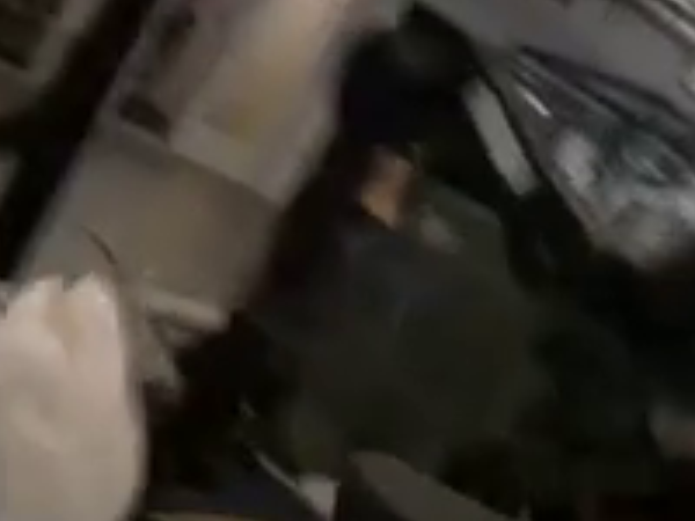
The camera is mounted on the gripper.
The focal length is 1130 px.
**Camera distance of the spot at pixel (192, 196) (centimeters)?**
Around 558.6cm

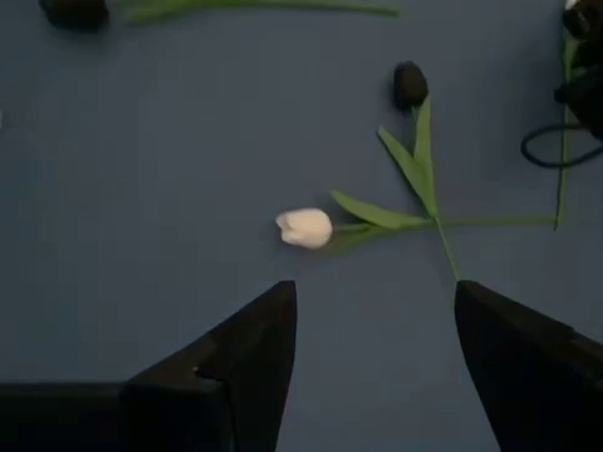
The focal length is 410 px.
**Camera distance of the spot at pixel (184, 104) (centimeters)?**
Around 36.8cm

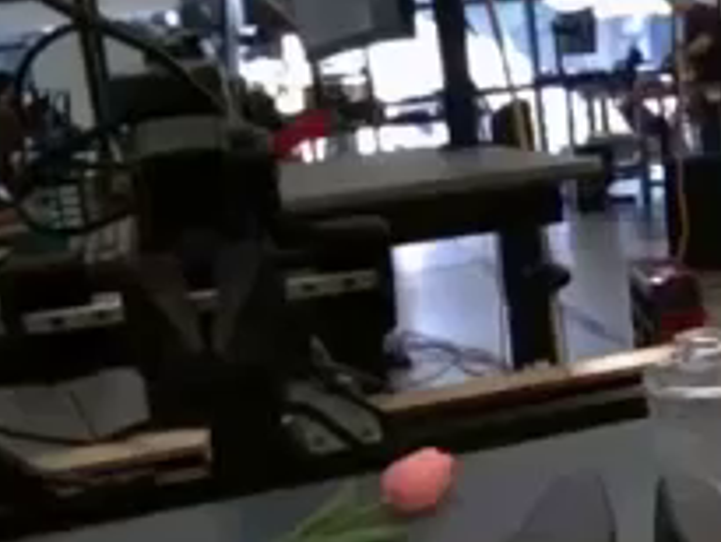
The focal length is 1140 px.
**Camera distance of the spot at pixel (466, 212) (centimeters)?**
Around 117.8cm

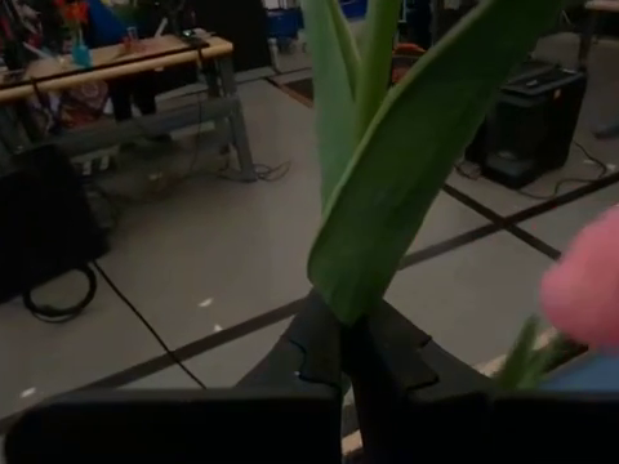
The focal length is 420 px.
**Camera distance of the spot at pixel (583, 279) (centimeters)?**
Around 13.1cm

